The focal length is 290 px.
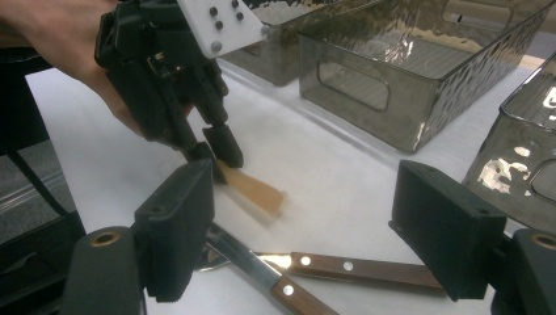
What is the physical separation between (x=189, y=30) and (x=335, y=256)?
6.34 inches

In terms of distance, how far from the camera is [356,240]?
0.203 meters

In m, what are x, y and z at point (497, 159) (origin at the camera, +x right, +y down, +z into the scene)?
(0.149, 0.001, 0.191)

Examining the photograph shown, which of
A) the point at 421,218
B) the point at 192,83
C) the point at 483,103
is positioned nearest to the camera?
the point at 421,218

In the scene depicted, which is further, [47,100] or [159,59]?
[47,100]

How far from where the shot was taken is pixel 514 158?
18.2 cm

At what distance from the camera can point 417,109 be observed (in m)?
0.229

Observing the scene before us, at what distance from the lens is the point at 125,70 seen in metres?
0.172

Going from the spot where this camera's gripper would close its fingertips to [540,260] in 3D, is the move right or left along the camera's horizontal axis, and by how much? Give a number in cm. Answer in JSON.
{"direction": "right", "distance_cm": 4.4}

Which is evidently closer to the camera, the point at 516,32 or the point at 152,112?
the point at 152,112

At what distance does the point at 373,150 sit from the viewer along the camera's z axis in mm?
270

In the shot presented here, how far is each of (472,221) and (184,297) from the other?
172 mm

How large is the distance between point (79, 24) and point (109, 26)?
0.034m

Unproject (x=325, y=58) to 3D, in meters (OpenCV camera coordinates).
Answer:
(0.047, -0.096, 0.276)

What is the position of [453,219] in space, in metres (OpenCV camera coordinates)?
(0.046, 0.016, 0.074)

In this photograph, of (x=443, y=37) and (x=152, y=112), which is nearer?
(x=152, y=112)

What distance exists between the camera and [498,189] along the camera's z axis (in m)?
0.201

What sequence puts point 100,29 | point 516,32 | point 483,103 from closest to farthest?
point 100,29 → point 516,32 → point 483,103

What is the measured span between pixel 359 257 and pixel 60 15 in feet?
0.847

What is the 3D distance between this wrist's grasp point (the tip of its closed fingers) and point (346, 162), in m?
0.157

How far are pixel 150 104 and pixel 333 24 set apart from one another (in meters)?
0.234

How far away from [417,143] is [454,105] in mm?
56

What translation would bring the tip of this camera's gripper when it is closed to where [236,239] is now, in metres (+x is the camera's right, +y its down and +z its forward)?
(-0.037, 0.050, 0.086)

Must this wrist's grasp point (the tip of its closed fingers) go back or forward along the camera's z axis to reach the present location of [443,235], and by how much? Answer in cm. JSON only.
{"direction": "back", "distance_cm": 3.4}

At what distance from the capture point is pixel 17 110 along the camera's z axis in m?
1.226

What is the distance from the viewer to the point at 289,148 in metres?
0.278

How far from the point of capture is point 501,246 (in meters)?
0.068
